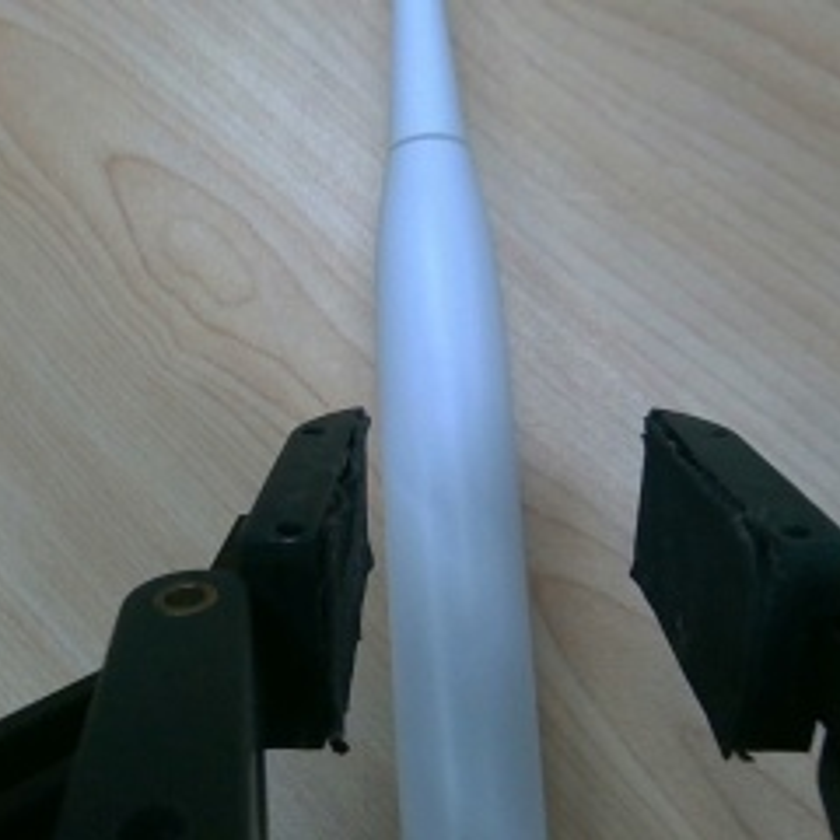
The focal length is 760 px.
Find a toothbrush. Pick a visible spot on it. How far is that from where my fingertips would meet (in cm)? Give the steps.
Where the fingertips would meet: pixel (500, 463), depth ≈ 11.2 cm
Toothbrush: pixel (453, 516), depth ≈ 13.6 cm
Ahead = object depth − fingertip depth = 13.6 − 11.2 = 2.4 cm
Right of the fingertips ≈ -0.6 cm
Down from the fingertips ≈ 1.1 cm
Distance = √(ahead² + right² + down²) = √(2.4² + (-0.6)² + 1.1²) = 2.7 cm
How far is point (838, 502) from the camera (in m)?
0.147
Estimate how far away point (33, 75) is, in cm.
16.8
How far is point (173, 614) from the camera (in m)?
0.066
